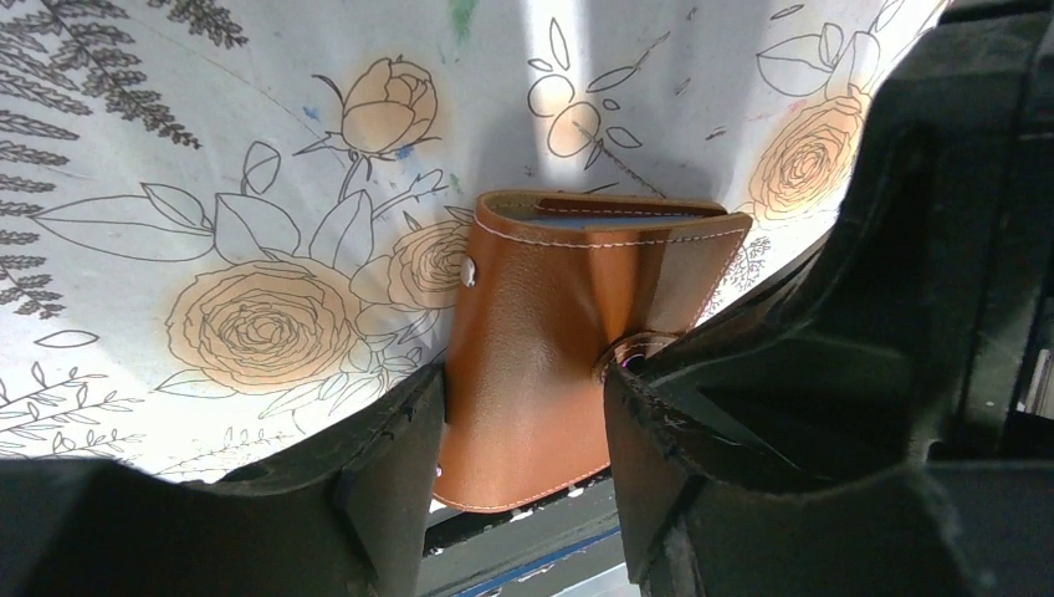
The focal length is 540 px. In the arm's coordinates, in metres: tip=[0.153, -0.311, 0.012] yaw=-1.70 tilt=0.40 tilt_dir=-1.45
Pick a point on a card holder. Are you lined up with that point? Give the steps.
Card holder: at (594, 268)
Spot straight below the gripper: (521, 371)
Gap right in the picture ≈ 0.014 m
Gap up in the picture ≈ 0.040 m
Picture right, in the arm's axes = (cos(yaw), sin(yaw)) = (cos(-1.70), sin(-1.70)) = (-0.129, -0.992)
Picture up, in the arm's axes = (-sin(yaw), cos(yaw)) = (0.992, -0.129)
Move = gap right · picture right + gap up · picture up = 0.014 · (-0.129, -0.992) + 0.040 · (0.992, -0.129) = (0.038, -0.019) m
Target = tip + move = (0.153, -0.311) + (0.038, -0.019) = (0.191, -0.330) m
Distance to move = √(0.038² + (-0.019)²) = 0.042 m
Lined up (within 0.02 m)? 0.042 ≥ 0.02, so no
